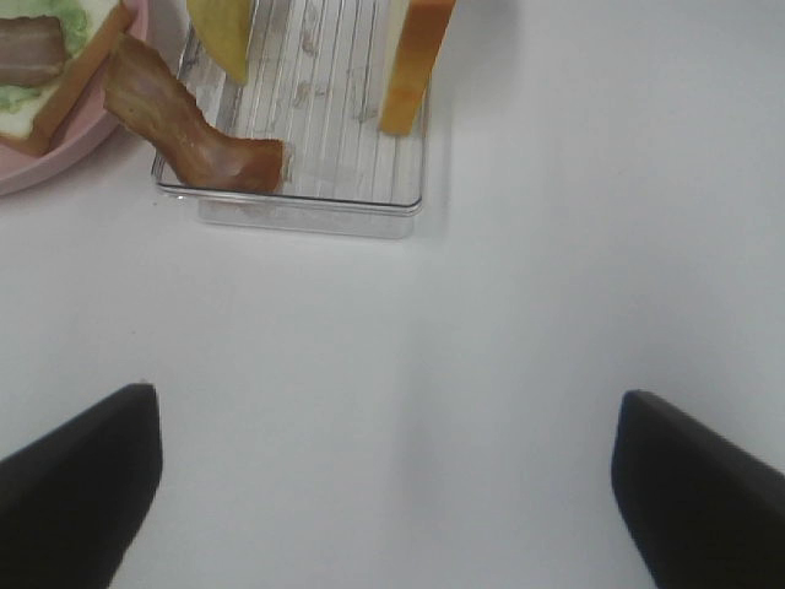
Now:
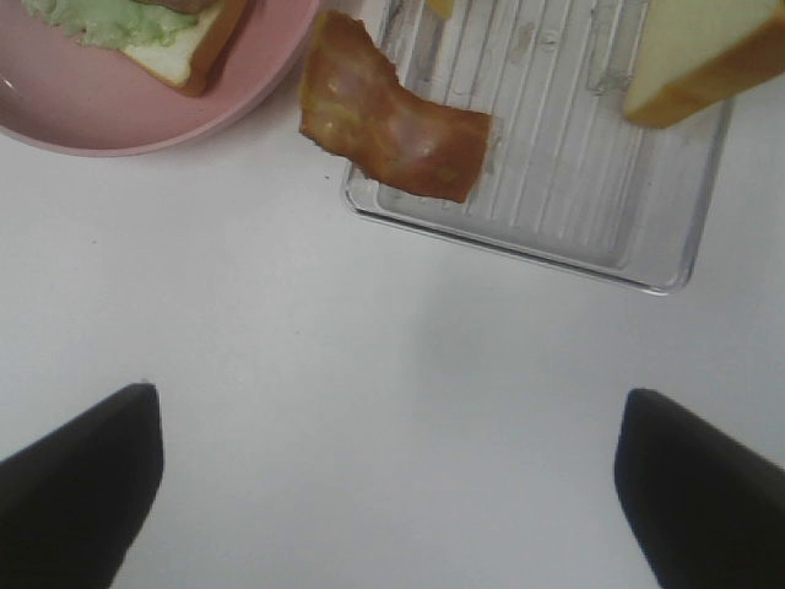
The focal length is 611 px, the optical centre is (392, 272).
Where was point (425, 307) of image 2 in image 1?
[248, 291]
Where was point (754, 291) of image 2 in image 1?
[502, 238]
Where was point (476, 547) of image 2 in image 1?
[317, 497]
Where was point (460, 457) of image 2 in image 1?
[292, 414]
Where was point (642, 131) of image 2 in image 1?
[394, 140]
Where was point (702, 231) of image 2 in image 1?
[454, 201]
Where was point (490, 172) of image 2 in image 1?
[289, 180]
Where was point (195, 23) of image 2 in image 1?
[38, 95]
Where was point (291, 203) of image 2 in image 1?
[125, 226]
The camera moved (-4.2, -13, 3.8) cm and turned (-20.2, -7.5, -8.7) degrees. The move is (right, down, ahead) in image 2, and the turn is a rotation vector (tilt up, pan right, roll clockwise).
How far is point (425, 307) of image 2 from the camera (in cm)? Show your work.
Same point in image 1: (248, 291)
Lens distortion: small
Corrected for the turn = (248, 291) rotated by (20.2, 7.5, 8.7) degrees = (341, 54)
Shift in y = 54 - 307 = -253 px
Pixels from centre = 54 - 272 = -218 px
Depth = (focal length * move down - pixels from centre * move ahead) / shift = (611 * (-13) - (-218) * 3.8) / (-253) = (-7943 - (-828.4)) / (-253) = -7114.6 / (-253) = 28.1 cm
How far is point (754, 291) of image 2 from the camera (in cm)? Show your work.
Same point in image 1: (502, 238)
Lens distortion: small
Corrected for the turn = (502, 238) rotated by (20.2, 7.5, 8.7) degrees = (623, 30)
Shift in y = 30 - 291 = -261 px
Pixels from centre = 30 - 272 = -242 px
Depth = (focal length * move down - pixels from centre * move ahead) / shift = (611 * (-13) - (-242) * 3.8) / (-261) = (-7943 - (-919.6)) / (-261) = -7023.4 / (-261) = 26.9 cm
